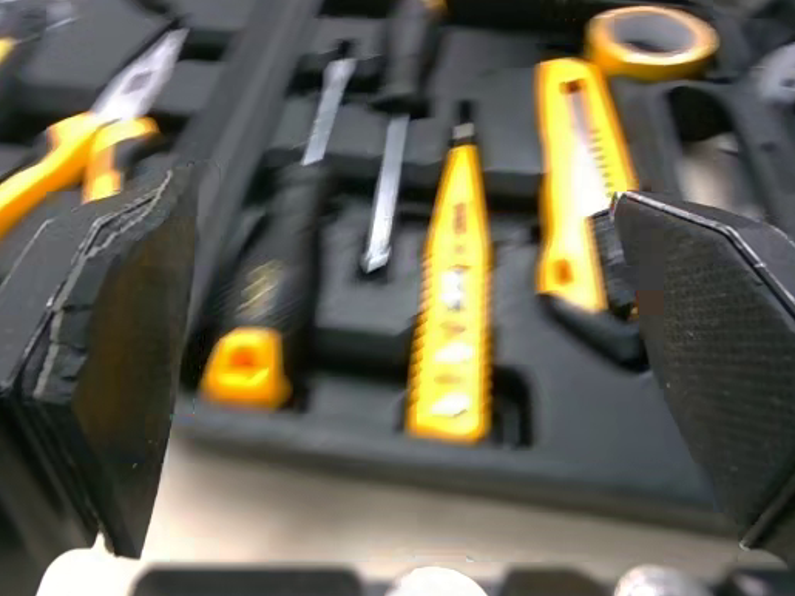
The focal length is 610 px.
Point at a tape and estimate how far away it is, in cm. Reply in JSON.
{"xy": [650, 44], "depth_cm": 25.1}
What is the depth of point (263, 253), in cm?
17.0
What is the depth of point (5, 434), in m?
0.06
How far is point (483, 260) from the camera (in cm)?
17.8
